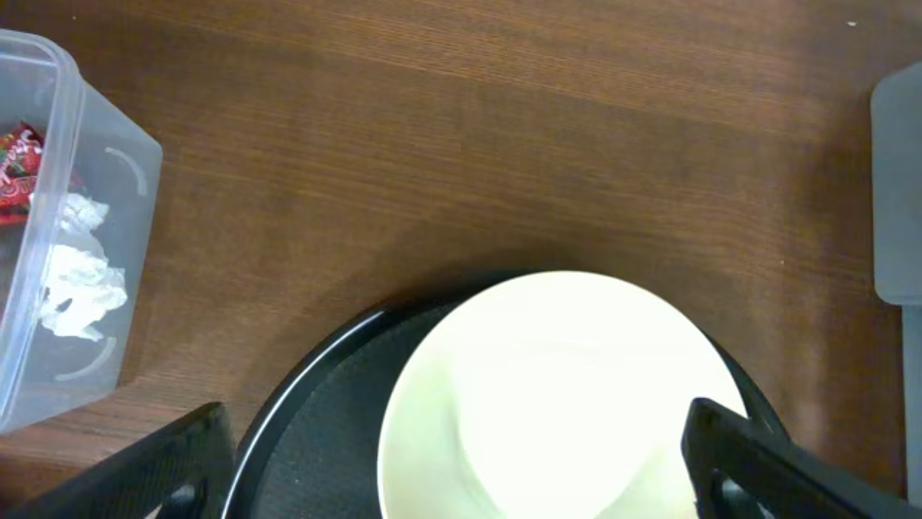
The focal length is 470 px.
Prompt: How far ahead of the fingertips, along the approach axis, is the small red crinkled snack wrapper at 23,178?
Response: 0.191m

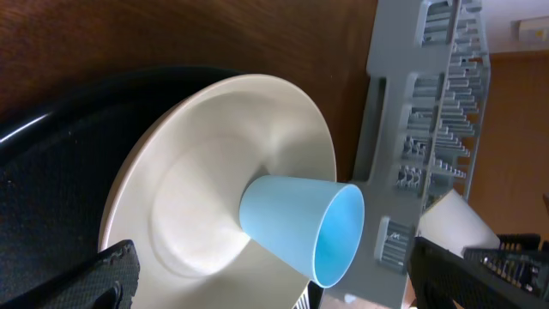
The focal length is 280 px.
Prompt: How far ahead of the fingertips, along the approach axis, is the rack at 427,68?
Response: 0.278m

